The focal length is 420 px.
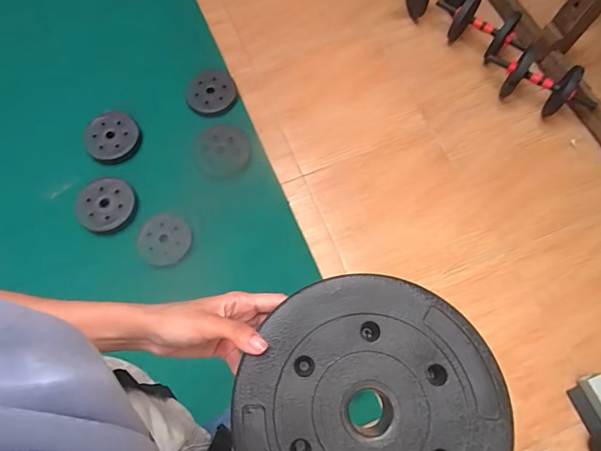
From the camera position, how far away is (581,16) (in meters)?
1.432

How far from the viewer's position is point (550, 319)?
127.1cm

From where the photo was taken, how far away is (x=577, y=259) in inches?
52.93

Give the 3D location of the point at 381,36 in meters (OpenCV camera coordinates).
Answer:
(0.311, -0.731, 1.632)

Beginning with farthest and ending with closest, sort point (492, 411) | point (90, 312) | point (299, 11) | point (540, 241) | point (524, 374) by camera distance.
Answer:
point (299, 11), point (540, 241), point (524, 374), point (90, 312), point (492, 411)

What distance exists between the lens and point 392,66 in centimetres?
158.7

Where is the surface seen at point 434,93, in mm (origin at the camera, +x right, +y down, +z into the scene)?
(488, -484, 1550)

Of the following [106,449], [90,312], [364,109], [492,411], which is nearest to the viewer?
[106,449]

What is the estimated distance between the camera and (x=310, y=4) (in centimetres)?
167.5

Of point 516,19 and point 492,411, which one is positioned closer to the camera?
point 492,411

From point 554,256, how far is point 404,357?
4.157ft

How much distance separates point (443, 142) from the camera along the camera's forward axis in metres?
1.477

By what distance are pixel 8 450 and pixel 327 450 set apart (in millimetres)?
187

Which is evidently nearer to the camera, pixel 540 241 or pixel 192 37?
pixel 540 241

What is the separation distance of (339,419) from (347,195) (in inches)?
45.26

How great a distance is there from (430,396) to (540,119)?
5.052ft

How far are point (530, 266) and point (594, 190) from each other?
378 millimetres

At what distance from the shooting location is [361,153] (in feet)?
4.775

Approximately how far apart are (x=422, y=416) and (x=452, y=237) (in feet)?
3.798

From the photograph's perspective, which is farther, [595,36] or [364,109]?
[595,36]

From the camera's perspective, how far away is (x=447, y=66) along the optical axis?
1598 mm

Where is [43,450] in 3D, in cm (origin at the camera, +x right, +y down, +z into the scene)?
(-11.8, 10.3, 18.8)

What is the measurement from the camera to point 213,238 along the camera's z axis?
55.94 inches
